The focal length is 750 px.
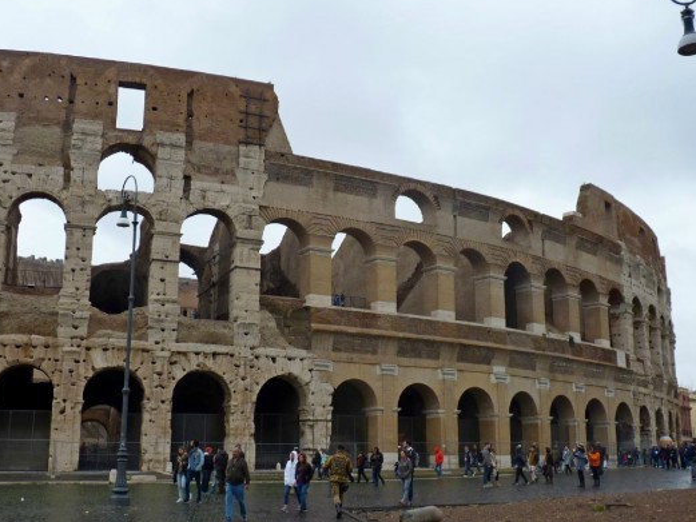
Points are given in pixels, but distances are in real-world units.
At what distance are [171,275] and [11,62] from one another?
30.4ft

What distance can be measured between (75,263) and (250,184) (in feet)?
22.1

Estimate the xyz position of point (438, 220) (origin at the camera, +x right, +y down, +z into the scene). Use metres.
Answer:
(3.72, -1.63, 30.86)

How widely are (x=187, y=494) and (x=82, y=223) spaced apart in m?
12.5

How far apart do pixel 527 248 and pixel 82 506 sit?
76.6ft

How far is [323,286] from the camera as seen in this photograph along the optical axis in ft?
91.0

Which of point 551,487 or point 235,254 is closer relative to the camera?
point 551,487

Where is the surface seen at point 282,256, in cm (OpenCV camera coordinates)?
(-296, -17, 3384)

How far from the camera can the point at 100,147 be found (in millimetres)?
26281

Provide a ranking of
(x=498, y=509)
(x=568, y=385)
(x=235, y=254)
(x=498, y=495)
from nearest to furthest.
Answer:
(x=498, y=509), (x=498, y=495), (x=235, y=254), (x=568, y=385)

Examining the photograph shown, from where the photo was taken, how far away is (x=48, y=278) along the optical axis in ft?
131

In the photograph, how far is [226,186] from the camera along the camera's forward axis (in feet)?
89.5

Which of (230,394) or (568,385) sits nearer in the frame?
(230,394)

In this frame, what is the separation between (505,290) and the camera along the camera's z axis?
35.4 m

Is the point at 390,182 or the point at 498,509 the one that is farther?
the point at 390,182

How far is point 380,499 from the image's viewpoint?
17.4 metres

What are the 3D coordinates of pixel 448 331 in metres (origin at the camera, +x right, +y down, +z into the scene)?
(3.98, 2.82, 29.65)

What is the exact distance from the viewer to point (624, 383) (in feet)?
123

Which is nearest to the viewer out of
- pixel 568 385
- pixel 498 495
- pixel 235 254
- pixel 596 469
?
pixel 498 495

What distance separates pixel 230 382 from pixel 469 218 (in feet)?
41.0

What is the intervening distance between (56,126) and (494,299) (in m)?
18.3

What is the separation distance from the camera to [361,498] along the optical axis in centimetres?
1791

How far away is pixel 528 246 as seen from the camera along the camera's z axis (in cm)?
3362
